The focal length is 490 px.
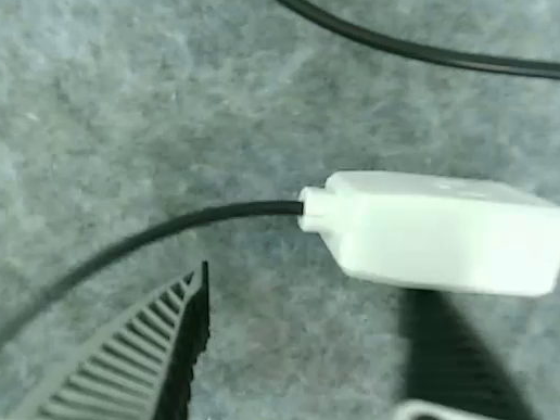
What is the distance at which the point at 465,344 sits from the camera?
0.318 ft

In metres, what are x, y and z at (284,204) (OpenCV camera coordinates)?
(0.001, -0.001, 0.124)

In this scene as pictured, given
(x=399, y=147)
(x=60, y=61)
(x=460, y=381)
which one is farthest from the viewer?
(x=399, y=147)

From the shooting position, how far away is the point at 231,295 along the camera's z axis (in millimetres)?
128

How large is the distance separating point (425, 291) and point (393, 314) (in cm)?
2.8

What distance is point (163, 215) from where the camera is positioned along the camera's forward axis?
11.9cm

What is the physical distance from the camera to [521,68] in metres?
0.132

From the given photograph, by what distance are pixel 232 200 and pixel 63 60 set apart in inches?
1.96

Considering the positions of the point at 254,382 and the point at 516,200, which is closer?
the point at 516,200

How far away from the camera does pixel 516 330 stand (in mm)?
151

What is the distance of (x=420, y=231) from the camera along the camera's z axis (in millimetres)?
103

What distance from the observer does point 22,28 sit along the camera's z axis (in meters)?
0.103

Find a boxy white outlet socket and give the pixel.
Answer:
(444, 231)

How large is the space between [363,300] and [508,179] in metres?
0.053

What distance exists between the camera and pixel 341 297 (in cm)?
13.6

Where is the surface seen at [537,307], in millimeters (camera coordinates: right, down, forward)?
(77, 29, 151)

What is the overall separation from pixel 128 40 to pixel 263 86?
0.032m

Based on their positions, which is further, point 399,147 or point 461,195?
point 399,147
